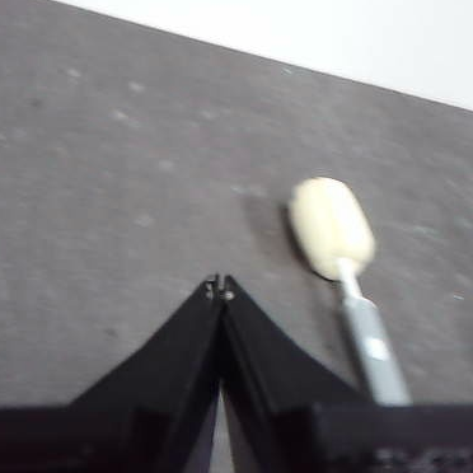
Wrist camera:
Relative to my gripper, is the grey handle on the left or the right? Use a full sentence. Horizontally, the grey handle is offset from the gripper to the right.
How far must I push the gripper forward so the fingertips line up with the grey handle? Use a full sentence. The fingertips would draw level with the grey handle after a forward move of 160 mm.
